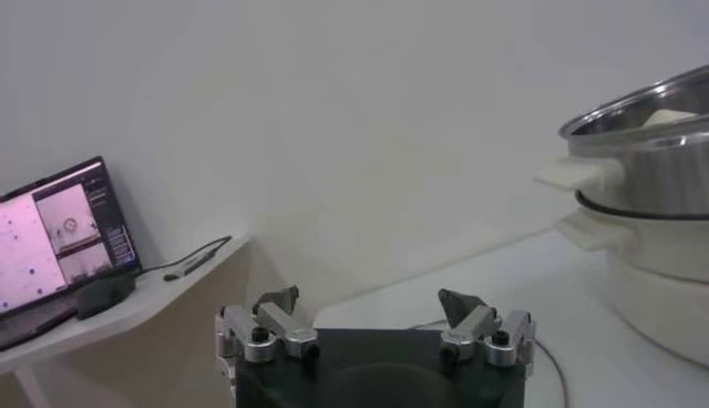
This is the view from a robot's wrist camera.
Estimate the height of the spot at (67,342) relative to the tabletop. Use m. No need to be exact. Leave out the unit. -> 0.19
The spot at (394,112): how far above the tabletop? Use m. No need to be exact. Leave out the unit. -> 0.31
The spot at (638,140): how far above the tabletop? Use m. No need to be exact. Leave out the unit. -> 0.22
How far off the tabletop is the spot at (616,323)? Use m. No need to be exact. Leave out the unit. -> 0.00
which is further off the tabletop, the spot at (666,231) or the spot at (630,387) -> spot at (666,231)
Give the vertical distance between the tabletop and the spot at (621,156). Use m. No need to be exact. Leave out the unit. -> 0.20
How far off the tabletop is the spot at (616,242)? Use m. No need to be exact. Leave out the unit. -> 0.13
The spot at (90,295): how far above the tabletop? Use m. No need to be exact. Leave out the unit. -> 0.22
